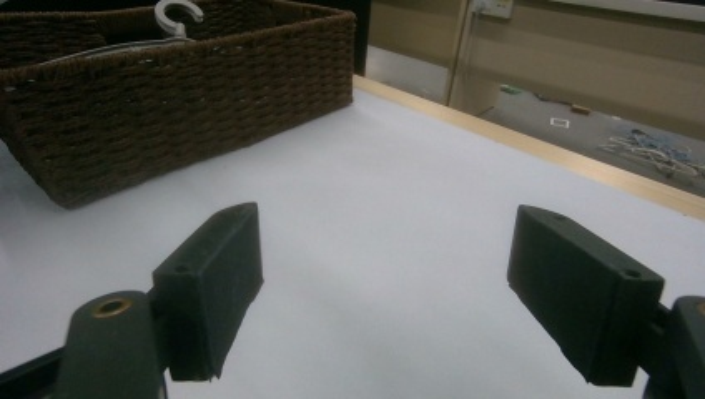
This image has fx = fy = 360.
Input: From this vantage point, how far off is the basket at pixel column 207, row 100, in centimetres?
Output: The depth is 37.1cm.
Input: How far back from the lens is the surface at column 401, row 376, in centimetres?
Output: Around 21.4cm.
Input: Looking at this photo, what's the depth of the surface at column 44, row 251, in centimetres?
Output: Close to 28.3cm.
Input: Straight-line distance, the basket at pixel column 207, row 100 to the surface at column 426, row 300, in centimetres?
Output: It comes to 29.0cm.
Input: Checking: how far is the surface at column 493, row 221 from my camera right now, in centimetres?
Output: Looks like 33.2cm.
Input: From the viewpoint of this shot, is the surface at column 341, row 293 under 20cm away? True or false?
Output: false
